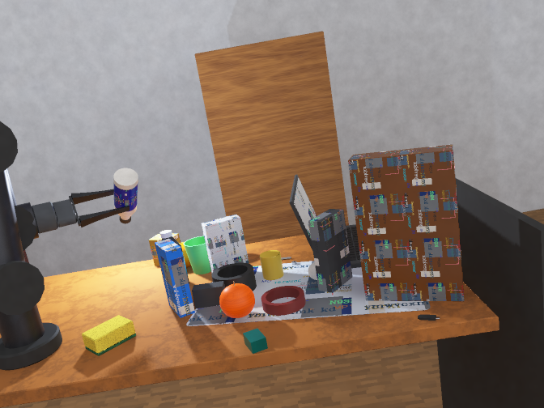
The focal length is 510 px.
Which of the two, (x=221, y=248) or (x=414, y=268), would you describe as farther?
(x=221, y=248)

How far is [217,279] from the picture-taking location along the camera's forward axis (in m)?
1.208

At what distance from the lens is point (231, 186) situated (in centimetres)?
227.7

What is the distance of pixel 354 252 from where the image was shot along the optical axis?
4.351 ft

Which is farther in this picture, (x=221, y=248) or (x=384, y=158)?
(x=221, y=248)

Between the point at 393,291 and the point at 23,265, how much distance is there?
0.767 m

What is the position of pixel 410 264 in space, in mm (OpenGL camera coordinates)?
(279, -122, -1031)

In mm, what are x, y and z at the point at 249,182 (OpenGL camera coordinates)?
(-100, 96, -2274)

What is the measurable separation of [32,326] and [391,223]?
0.784 m

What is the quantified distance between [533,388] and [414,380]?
1.053 m

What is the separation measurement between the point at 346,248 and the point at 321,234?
0.101m

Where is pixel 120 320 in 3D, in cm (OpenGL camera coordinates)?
(-33.3, -25.5, -110.2)

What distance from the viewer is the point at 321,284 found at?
3.807 ft

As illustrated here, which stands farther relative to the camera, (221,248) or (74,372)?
(221,248)

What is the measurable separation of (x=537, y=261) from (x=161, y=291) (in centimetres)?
87.4

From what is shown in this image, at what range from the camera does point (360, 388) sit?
79.86 inches

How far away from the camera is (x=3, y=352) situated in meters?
1.046

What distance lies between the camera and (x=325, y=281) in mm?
1150

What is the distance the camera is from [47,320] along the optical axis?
1.258 m

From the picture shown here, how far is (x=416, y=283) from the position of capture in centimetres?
103.8

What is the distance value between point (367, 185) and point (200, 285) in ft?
1.526
